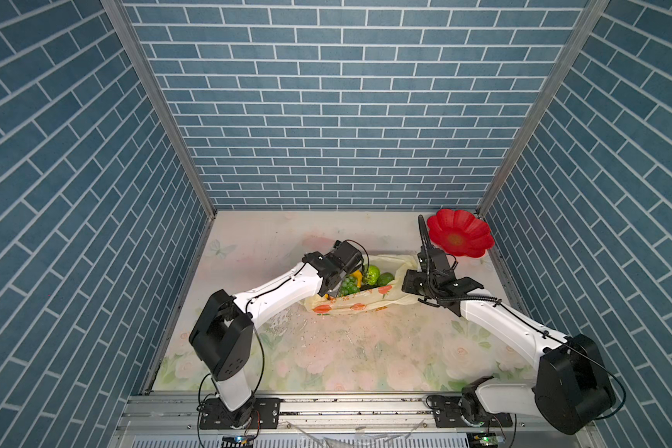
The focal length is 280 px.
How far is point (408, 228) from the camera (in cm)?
118.5
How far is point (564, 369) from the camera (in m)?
0.418
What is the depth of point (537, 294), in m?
0.943
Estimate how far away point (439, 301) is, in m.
0.644
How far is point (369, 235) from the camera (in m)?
1.161
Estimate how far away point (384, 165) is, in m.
1.093
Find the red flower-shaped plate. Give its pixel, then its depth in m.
(462, 233), 1.169 m
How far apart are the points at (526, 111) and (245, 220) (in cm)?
110.9
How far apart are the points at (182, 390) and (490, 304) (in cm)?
81.7
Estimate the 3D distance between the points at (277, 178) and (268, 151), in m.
0.130
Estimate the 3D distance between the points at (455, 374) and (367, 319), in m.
0.293
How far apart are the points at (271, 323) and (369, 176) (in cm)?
65.6
